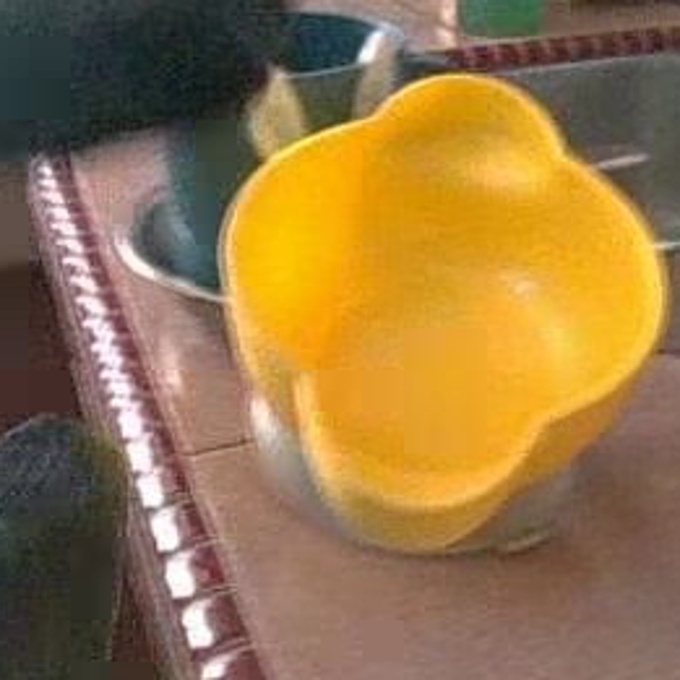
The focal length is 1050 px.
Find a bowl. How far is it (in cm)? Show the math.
Position in the image: (446, 337)
Opposite edges: (241, 190), (611, 424)
Size in pixels = √((611 - 241)² + (424 - 190)²) = 438 px
Real size ≈ 10.4 cm
Depth = focal length · real size / size in pixels = 1050 · 10.4 / 438 = 24.9 cm
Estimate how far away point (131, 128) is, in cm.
15.5
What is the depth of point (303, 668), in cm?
23.1
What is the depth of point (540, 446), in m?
0.224
